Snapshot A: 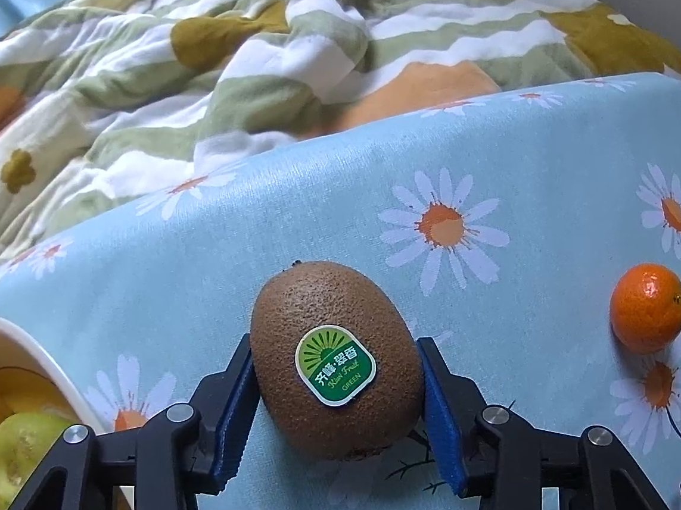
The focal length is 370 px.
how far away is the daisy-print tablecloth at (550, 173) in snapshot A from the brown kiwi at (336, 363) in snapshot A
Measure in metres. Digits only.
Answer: 0.135
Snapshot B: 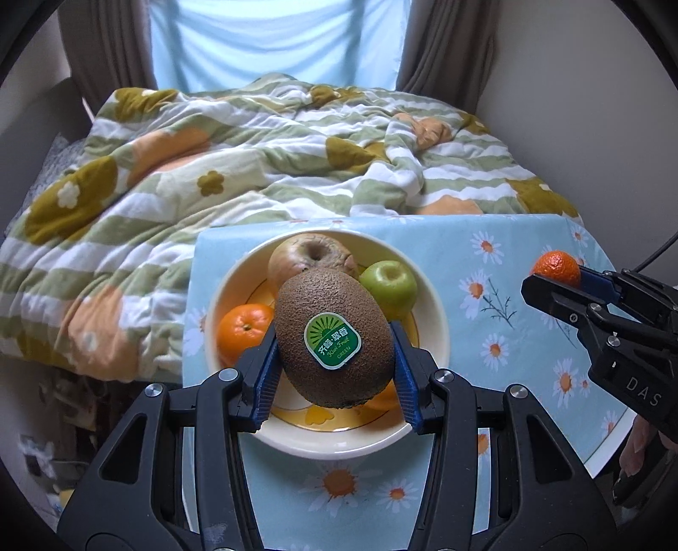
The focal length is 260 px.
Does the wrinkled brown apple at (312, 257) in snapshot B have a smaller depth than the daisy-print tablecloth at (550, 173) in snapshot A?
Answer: No
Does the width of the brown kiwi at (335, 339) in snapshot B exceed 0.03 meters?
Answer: Yes
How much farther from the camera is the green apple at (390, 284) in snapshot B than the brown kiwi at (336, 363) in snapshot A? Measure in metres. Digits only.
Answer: 0.108
